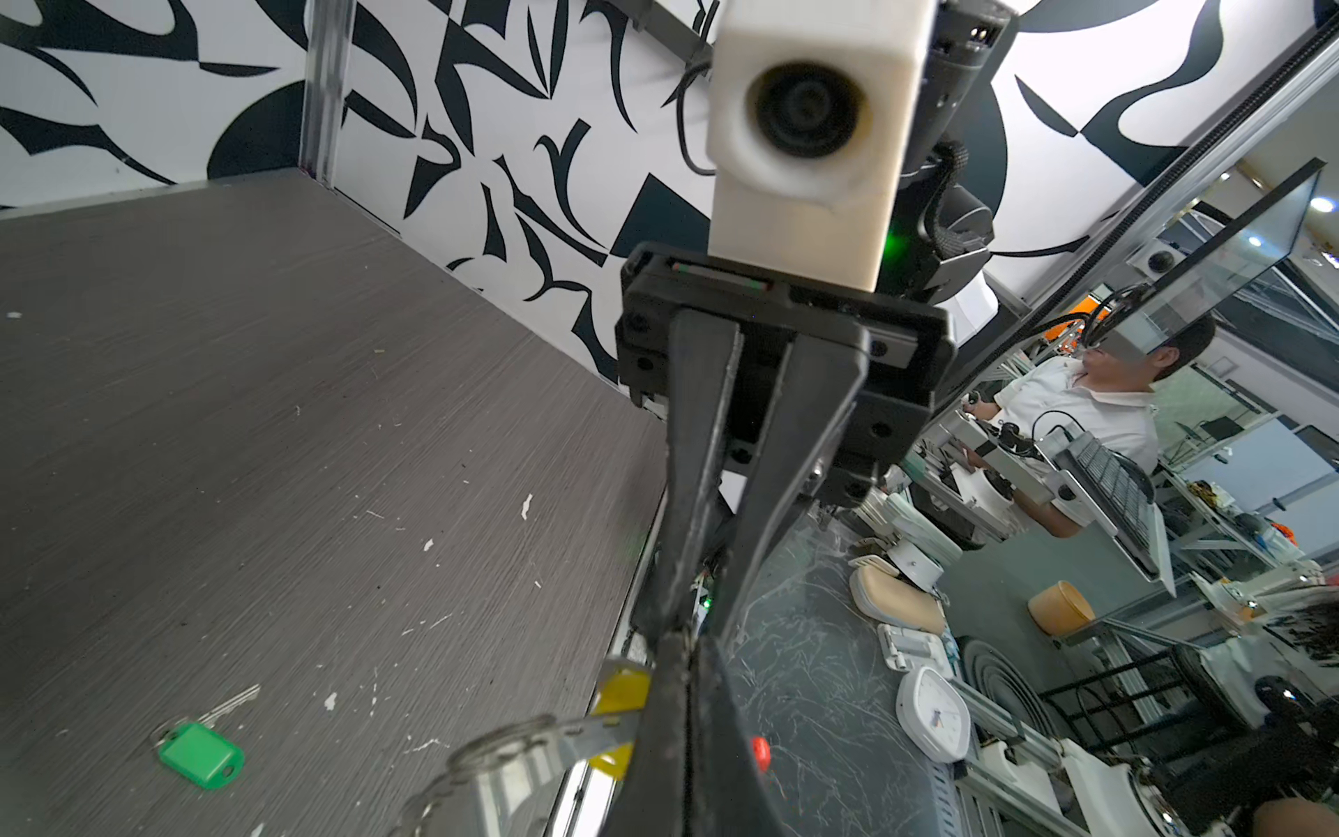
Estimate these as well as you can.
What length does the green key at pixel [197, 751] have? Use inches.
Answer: 2.0 inches
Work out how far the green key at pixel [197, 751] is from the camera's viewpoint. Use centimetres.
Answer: 30.4 centimetres
